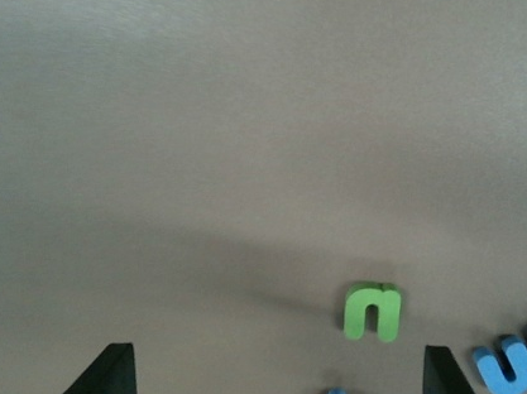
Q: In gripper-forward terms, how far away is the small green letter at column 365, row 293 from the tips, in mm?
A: Around 45 mm to go.
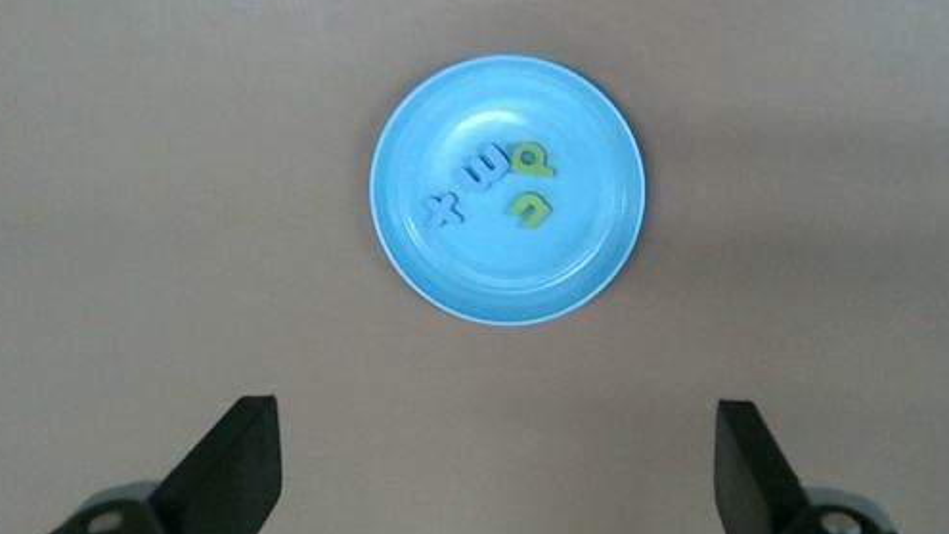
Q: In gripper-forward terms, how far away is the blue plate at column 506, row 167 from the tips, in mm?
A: Around 392 mm to go.
